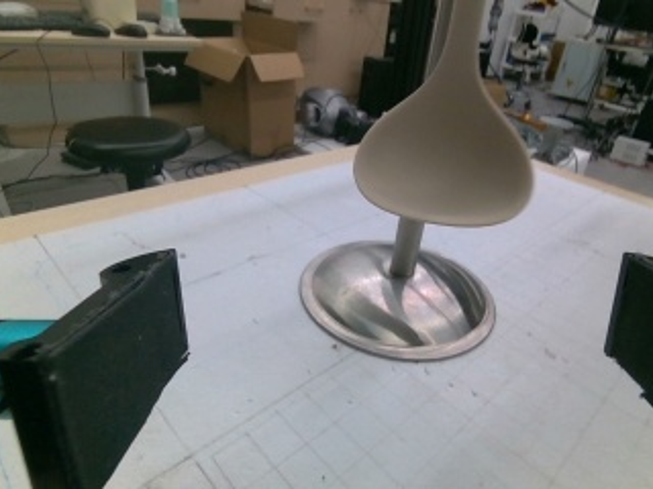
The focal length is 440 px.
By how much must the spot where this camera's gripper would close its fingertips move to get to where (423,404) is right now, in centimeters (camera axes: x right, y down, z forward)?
(3.9, 8.4, 13.6)

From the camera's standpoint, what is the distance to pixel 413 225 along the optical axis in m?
0.308

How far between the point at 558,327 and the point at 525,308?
0.027 meters

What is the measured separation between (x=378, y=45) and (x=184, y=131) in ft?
8.103

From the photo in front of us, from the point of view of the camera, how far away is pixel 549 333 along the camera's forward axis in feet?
1.022

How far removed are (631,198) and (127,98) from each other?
1.896m

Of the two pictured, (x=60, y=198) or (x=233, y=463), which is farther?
(x=60, y=198)

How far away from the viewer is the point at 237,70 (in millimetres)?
2168

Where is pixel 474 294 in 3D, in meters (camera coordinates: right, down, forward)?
(0.116, 0.039, 0.341)

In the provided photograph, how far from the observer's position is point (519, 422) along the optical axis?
0.242 metres

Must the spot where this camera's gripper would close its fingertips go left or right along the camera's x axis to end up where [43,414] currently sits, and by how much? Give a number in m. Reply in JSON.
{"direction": "left", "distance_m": 0.049}

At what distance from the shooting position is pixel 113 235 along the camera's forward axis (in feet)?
1.256

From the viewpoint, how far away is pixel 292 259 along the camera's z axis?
372 mm

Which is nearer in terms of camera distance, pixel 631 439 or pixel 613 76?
pixel 631 439

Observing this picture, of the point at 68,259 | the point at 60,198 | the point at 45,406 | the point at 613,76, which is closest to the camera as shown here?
the point at 45,406

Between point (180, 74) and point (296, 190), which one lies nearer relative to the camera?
point (296, 190)

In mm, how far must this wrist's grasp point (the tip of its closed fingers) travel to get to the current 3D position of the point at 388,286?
227

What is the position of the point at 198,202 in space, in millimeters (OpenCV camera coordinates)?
(-127, -42, 451)

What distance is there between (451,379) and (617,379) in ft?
0.367

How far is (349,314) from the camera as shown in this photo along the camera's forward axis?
1.008 feet

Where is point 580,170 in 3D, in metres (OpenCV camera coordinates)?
(1.321, -0.388, 2.221)

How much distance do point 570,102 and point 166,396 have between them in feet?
16.163

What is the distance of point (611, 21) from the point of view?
3274mm

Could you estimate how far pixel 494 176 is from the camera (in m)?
0.230

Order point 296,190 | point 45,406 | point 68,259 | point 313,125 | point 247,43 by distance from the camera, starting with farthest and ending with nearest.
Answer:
point 313,125
point 247,43
point 296,190
point 68,259
point 45,406

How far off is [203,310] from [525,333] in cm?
22.7

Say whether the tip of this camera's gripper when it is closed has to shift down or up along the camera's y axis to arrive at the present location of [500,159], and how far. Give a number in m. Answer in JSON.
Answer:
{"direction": "up", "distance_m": 0.052}
